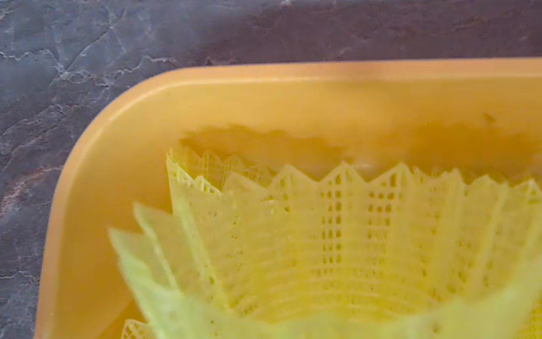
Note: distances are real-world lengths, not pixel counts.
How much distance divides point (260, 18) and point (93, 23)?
9.2 cm

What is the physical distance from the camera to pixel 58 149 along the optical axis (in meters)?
0.25

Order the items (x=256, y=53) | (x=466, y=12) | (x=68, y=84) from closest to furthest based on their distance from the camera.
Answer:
(x=466, y=12), (x=256, y=53), (x=68, y=84)

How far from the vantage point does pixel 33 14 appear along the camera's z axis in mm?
271

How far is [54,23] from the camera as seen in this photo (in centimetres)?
26.6

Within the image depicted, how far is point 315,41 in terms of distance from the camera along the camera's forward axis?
0.22m

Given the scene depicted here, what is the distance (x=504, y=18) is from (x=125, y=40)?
18.8 centimetres

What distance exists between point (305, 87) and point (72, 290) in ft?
0.33

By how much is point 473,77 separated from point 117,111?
117mm

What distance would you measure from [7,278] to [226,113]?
0.15m

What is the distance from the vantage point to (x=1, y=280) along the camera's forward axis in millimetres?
243

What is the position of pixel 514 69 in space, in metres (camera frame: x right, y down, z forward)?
(0.073, -0.028, 0.125)

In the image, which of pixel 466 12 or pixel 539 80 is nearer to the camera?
pixel 539 80

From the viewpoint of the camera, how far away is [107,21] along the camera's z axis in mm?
256

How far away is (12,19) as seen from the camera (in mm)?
275

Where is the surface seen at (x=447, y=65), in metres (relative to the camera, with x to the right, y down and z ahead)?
(0.054, -0.029, 0.131)

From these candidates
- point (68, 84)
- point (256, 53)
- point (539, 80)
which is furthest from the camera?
point (68, 84)

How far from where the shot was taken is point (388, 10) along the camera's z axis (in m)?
0.21

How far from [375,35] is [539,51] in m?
0.07

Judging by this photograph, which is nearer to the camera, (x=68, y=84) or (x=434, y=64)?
(x=434, y=64)

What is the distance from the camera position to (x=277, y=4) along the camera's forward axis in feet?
0.75

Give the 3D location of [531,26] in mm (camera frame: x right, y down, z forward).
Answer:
(117, -60, 189)

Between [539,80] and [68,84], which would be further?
[68,84]
